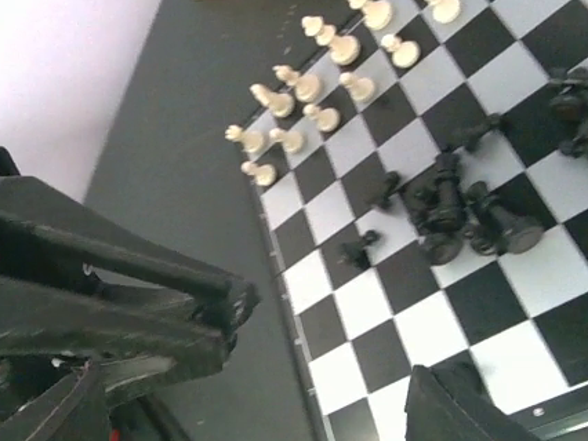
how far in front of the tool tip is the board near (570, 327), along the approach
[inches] 4.4 in
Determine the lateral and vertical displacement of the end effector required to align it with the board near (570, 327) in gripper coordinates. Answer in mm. Right: 134 mm; down: 72 mm
